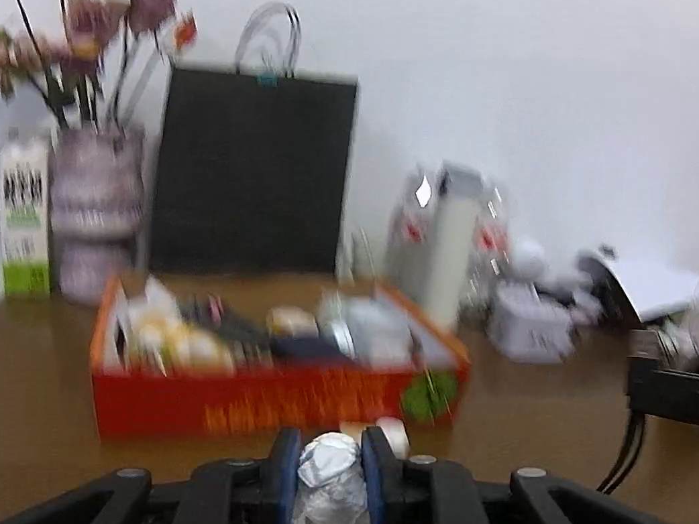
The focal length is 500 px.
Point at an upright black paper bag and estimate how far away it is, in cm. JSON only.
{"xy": [253, 169], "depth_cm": 60.8}
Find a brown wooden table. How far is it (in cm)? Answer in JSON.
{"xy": [1, 390], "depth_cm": 39.1}
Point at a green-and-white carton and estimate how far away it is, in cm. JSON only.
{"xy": [24, 216], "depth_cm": 57.1}
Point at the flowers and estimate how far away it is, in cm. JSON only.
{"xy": [93, 21], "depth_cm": 41.7}
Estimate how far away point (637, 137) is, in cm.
78.4
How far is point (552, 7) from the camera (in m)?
0.673
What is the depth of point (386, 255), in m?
0.777
